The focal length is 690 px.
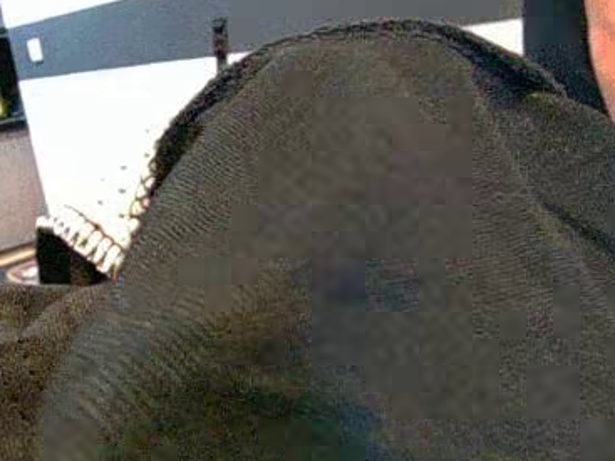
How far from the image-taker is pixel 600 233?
114 millimetres

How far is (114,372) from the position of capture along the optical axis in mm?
72

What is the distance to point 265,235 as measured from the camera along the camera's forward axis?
0.07 metres

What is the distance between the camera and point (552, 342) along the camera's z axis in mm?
90

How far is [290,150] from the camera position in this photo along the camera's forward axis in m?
0.08

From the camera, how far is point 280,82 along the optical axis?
0.08m

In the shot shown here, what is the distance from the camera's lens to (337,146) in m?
0.08

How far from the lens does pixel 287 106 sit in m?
0.08

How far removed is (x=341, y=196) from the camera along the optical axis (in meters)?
0.08
